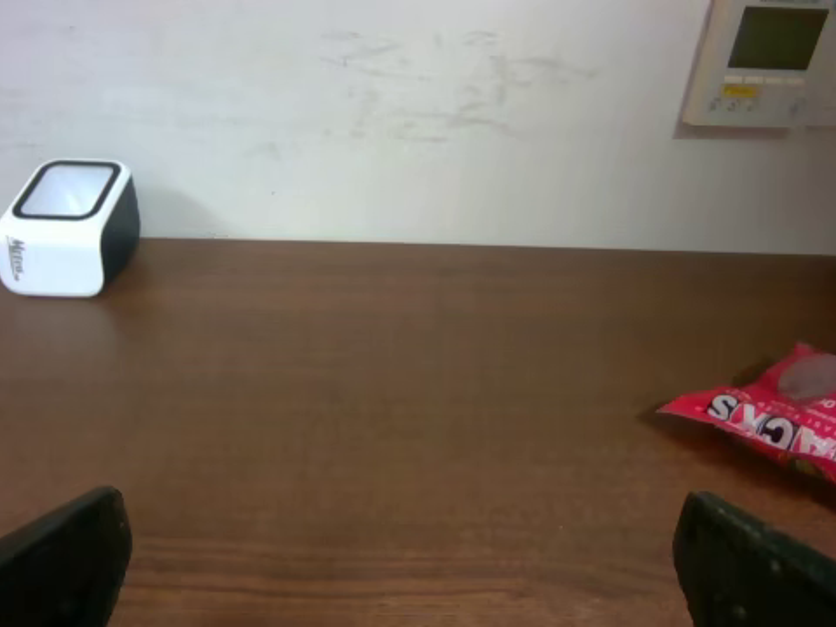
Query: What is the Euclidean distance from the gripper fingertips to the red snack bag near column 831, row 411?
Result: about 13.4in
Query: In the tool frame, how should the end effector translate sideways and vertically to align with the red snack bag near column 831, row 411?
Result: right: 9.8in, then down: 4.6in
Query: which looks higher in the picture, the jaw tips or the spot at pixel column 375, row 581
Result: the jaw tips
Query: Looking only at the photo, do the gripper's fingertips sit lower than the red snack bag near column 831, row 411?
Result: yes
